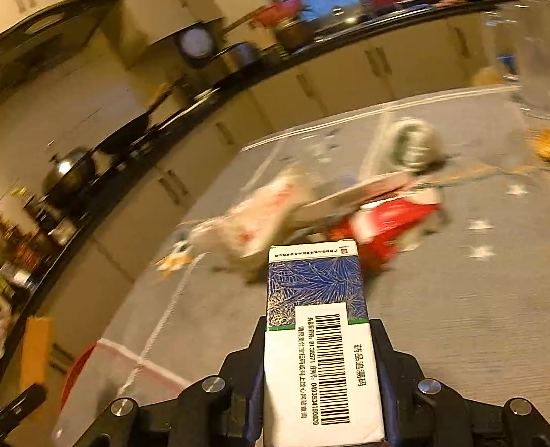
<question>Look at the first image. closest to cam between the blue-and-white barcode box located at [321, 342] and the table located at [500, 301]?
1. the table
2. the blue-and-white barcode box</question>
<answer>2</answer>
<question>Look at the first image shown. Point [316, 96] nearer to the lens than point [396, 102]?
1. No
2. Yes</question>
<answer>1</answer>
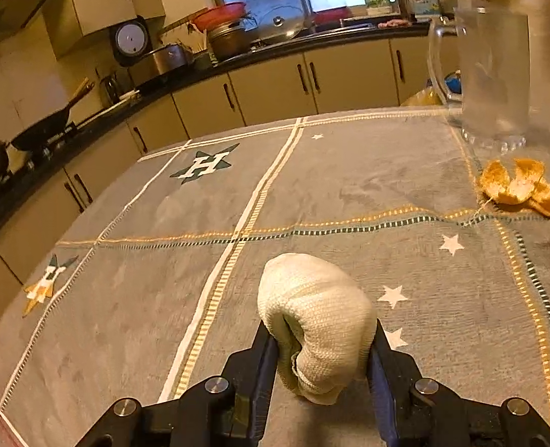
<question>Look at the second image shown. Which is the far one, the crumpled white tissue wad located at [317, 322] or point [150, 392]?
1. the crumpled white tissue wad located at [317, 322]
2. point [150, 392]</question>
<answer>2</answer>
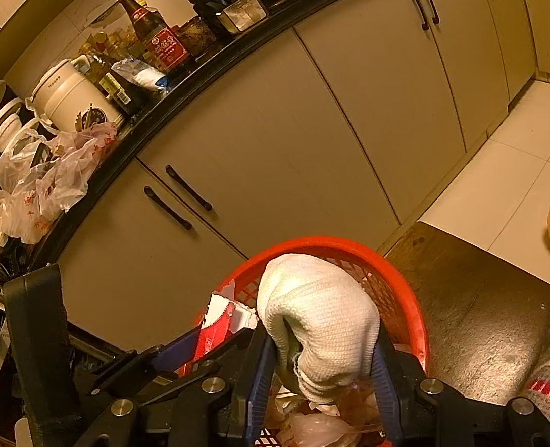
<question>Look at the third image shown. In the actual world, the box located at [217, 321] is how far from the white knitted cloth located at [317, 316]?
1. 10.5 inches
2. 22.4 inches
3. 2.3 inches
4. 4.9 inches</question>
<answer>4</answer>
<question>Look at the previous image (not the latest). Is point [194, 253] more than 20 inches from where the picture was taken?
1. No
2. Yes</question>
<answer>1</answer>
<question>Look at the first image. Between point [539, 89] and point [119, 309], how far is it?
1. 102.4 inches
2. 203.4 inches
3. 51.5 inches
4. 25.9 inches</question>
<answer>4</answer>
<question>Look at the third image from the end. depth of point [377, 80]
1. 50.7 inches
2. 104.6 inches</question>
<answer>1</answer>
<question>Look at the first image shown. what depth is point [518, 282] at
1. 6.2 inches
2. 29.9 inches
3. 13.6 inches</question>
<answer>1</answer>
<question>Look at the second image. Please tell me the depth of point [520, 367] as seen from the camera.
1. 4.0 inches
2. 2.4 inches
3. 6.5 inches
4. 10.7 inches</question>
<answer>1</answer>
